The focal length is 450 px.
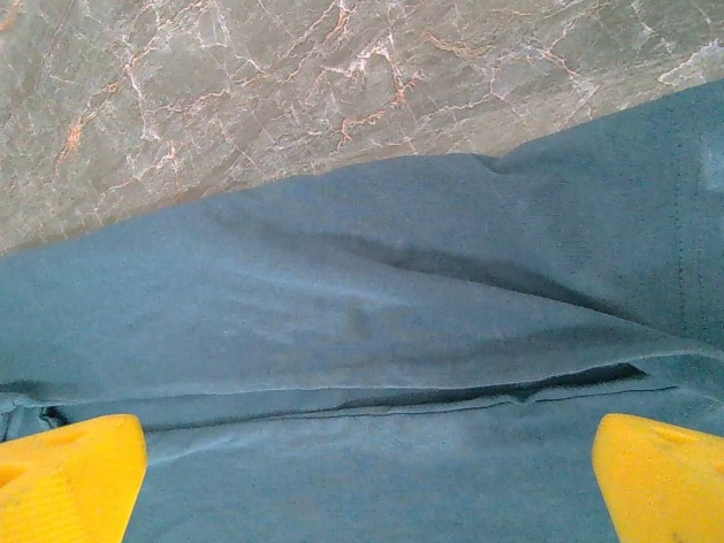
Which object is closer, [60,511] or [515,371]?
[60,511]

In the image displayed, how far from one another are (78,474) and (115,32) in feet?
0.907

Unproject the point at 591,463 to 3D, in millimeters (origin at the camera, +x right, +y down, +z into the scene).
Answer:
(93, 78, 182)

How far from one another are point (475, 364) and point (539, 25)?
14.1 cm

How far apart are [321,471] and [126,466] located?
161 mm

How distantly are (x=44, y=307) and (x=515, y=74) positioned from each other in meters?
0.329

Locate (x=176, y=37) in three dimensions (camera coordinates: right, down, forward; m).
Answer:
(-0.103, -0.130, 0.247)

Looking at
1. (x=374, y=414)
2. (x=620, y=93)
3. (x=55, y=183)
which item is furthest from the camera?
(x=55, y=183)

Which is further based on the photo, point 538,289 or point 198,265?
point 198,265

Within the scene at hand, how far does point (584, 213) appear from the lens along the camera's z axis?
17.4 centimetres

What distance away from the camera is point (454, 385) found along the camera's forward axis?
202mm

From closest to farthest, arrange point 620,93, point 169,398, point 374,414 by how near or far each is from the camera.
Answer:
point 620,93 < point 374,414 < point 169,398

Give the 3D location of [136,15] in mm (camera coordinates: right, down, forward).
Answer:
(-130, -148, 257)

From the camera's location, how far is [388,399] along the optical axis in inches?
8.50

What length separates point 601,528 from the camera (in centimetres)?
18.2

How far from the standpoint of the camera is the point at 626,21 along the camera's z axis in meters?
0.163

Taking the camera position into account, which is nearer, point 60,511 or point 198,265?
point 60,511

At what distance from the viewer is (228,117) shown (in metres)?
0.237

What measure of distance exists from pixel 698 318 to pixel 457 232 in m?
0.094

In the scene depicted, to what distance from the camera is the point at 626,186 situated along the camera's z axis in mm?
167

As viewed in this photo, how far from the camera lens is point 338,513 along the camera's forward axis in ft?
0.760

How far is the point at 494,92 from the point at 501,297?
3.36 inches

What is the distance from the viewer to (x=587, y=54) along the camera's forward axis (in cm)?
16.9
